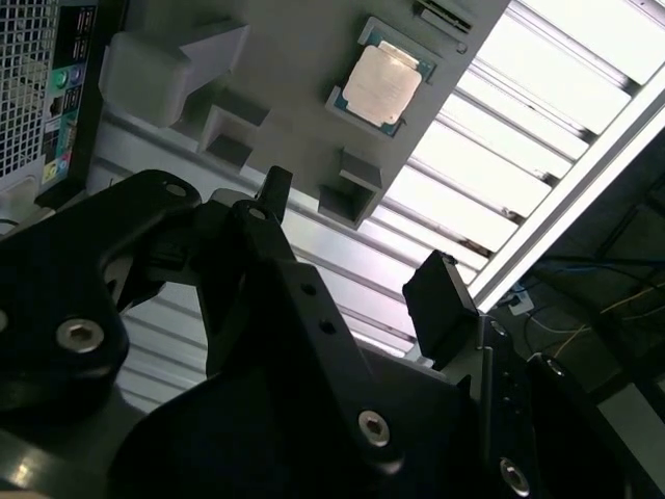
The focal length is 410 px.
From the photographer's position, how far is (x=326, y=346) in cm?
7.2

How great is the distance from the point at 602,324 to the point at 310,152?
146.7cm

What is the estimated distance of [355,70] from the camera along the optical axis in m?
0.268

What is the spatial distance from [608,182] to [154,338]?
0.447 m

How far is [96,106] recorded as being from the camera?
0.291 metres

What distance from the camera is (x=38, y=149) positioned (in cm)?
26.5

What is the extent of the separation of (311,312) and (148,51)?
132 millimetres

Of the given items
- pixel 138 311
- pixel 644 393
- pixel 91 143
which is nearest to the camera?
pixel 91 143

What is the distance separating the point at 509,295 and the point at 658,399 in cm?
47.5

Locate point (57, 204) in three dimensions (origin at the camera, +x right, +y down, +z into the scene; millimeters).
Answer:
(-199, -32, 297)

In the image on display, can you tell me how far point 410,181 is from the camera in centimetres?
33.0

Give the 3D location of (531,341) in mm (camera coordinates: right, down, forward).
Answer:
(736, 345, 1500)

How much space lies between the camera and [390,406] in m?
0.066

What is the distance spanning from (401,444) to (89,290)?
54 millimetres

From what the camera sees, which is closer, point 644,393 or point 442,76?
point 442,76

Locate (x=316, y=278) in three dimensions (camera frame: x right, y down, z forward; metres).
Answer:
(-0.003, 0.007, 0.090)

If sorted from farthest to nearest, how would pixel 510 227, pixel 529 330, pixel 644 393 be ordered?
1. pixel 529 330
2. pixel 644 393
3. pixel 510 227

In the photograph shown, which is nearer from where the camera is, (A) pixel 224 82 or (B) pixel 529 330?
(A) pixel 224 82

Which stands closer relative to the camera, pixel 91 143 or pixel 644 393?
pixel 91 143

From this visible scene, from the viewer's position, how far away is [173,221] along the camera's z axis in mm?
98

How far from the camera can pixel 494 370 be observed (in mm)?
94

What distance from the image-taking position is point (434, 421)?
79 mm

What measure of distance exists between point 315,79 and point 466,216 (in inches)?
6.50
